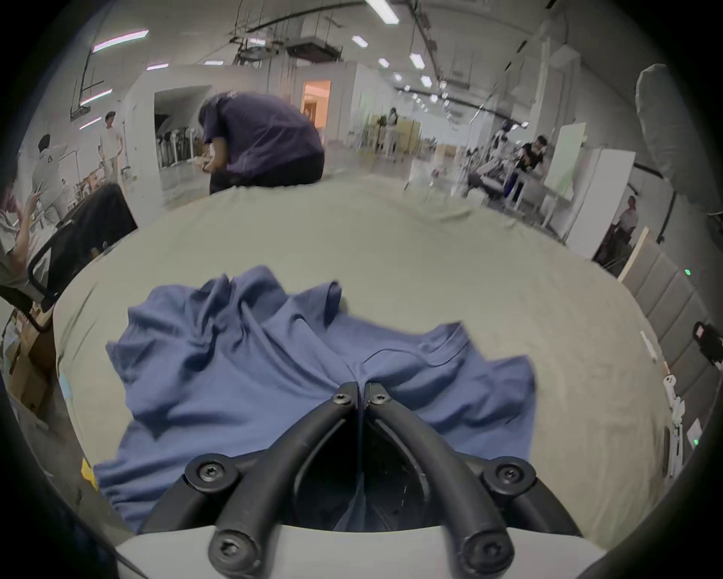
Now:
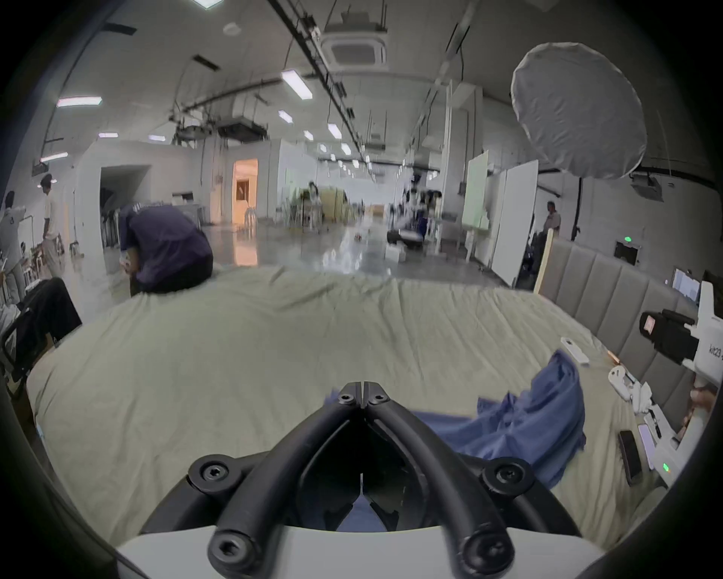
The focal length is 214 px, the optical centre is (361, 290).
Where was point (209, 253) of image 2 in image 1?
[322, 151]
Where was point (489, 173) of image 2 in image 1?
[582, 145]
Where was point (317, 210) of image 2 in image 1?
[390, 139]
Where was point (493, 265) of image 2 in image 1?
[567, 239]
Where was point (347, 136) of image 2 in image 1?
[429, 68]
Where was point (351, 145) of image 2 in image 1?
[433, 78]
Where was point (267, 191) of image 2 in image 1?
[339, 113]
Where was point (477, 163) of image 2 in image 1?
[570, 130]
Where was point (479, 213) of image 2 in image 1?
[565, 182]
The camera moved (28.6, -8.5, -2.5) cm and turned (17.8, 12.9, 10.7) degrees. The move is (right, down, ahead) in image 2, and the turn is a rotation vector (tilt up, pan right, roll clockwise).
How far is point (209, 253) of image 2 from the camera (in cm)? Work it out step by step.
In image 1: (322, 151)
Lens distortion: too large to triangulate
Depth by eye ≈ 81.8 cm
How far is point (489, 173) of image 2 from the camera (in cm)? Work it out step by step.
In image 1: (582, 145)
Lens distortion: too large to triangulate
Depth by eye ≈ 335.1 cm
